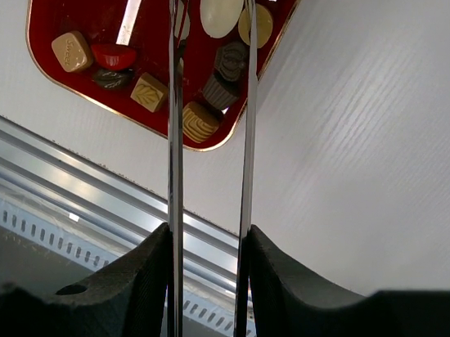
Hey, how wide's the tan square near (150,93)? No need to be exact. 1 inch.
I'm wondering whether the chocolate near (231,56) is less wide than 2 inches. Yes.
